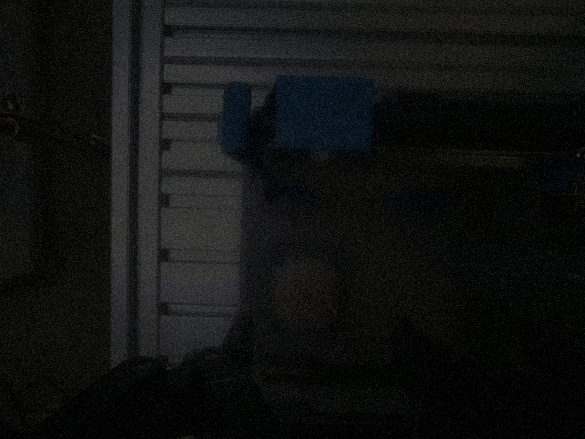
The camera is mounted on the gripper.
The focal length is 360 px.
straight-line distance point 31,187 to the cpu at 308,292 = 106 cm.
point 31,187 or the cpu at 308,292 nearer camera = The cpu at 308,292.
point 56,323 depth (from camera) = 111 cm.
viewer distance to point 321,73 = 25 cm.
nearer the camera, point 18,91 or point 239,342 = Point 239,342.
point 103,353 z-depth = 111 cm.
